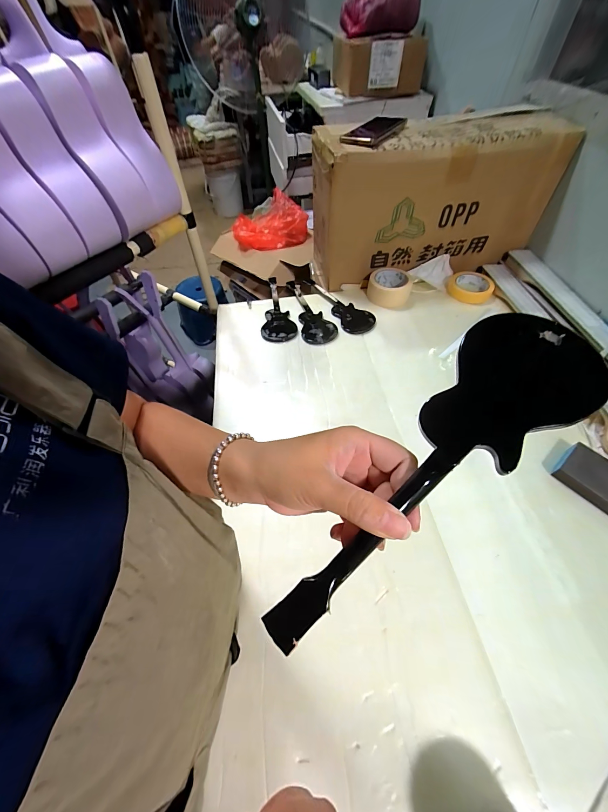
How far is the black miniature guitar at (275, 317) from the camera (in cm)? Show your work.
Opposite edges: (268, 280), (295, 338)
Actual span ≈ 15.5 cm
Span in the image = √((295 − 268)² + (338 − 280)²) = 64 px
Focal length ≈ 310 px
Depth = focal length × actual span / span in the image = 310 × 15.5 / 64 = 75.1 cm
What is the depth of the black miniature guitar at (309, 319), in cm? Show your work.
Opposite edges: (287, 284), (336, 337)
Actual span ≈ 17.5 cm
Span in the image = √((336 − 287)² + (337 − 284)²) = 72 px
Depth = focal length × actual span / span in the image = 310 × 17.5 / 72 = 75.3 cm
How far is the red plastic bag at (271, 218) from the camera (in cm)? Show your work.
Opposite edges: (232, 226), (308, 226)
Actual span ≈ 27.1 cm
Span in the image = 308 − 232 = 76 px
Depth = focal length × actual span / span in the image = 310 × 27.1 / 76 = 110.5 cm
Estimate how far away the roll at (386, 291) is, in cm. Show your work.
Opposite edges: (366, 288), (411, 288)
Actual span ≈ 11.2 cm
Span in the image = 411 − 366 = 45 px
Depth = focal length × actual span / span in the image = 310 × 11.2 / 45 = 77.2 cm
